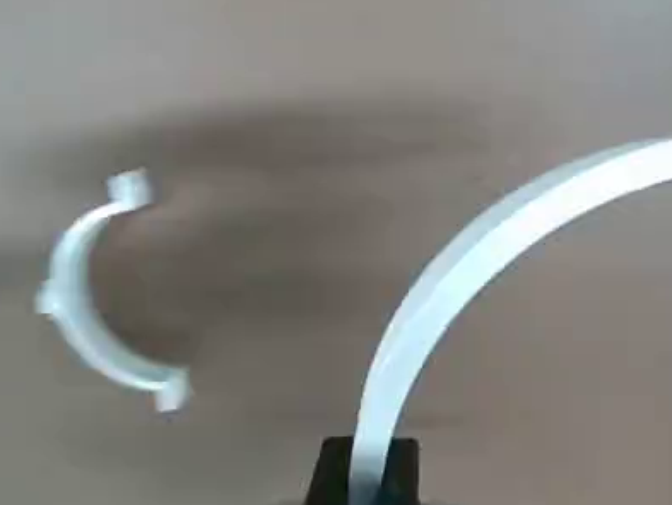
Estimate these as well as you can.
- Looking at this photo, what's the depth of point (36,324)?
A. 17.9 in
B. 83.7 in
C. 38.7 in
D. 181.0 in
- A
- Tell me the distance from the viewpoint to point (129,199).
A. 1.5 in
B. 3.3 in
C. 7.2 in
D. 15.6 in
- D
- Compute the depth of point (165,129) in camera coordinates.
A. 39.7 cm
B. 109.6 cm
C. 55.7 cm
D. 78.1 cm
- A
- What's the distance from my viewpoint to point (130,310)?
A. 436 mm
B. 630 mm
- A
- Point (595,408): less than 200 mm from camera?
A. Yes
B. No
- B
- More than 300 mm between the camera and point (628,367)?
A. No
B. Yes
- B
